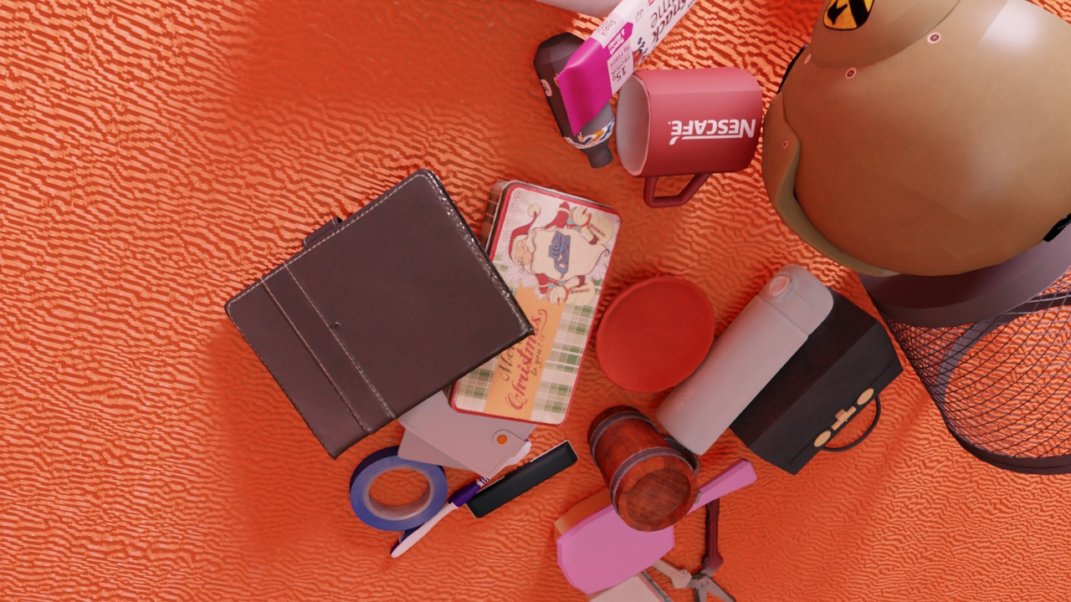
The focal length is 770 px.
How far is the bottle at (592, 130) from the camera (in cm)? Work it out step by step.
Opposite edges: (550, 37), (605, 166)
Physical size ≈ 11.5 cm
Size in pixels = √((605 - 550)² + (166 - 37)²) = 140 px
Depth = focal length × physical size / size in pixels = 770 × 11.5 / 140 = 63.2 cm
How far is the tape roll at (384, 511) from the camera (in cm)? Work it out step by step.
Opposite edges: (349, 488), (448, 488)
Physical size ≈ 9.7 cm
Size in pixels = 448 - 349 = 99 px
Depth = focal length × physical size / size in pixels = 770 × 9.7 / 99 = 75.4 cm
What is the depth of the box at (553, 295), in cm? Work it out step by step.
Opposite edges: (559, 191), (500, 418)
Physical size ≈ 20.5 cm
Size in pixels = √((559 - 500)² + (418 - 191)²) = 235 px
Depth = focal length × physical size / size in pixels = 770 × 20.5 / 235 = 67.2 cm
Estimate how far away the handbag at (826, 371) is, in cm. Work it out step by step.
Opposite edges: (875, 317), (769, 462)
Physical size ≈ 19.5 cm
Size in pixels = √((875 - 769)² + (462 - 317)²) = 180 px
Depth = focal length × physical size / size in pixels = 770 × 19.5 / 180 = 83.4 cm
